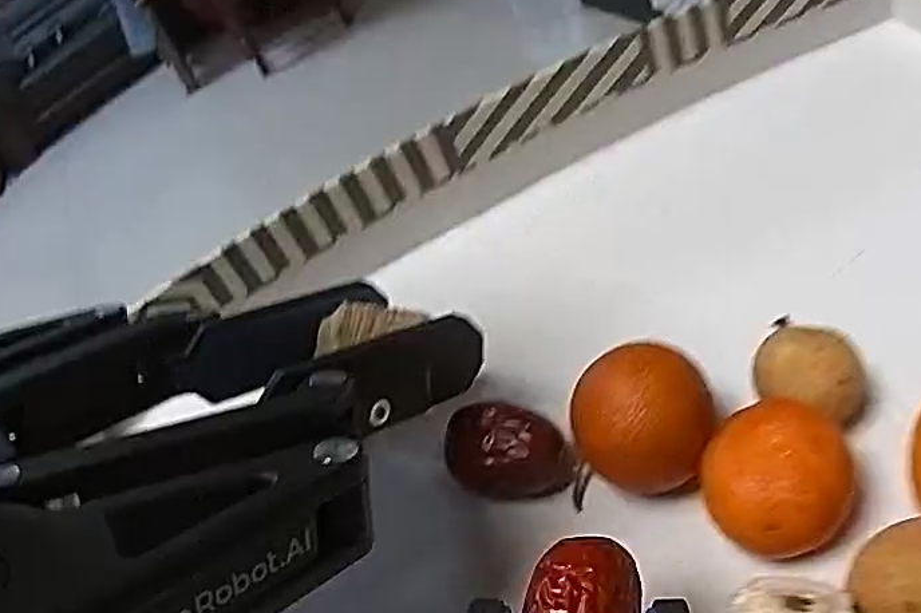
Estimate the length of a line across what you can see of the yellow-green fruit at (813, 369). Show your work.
Real size ≈ 2.5 cm
Edges: (757, 350), (866, 387)
Size in pixels = √((866 − 757)² + (387 − 350)²) = 115 px
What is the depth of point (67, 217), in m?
2.677
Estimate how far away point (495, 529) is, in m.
0.186
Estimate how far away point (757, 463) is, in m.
0.149
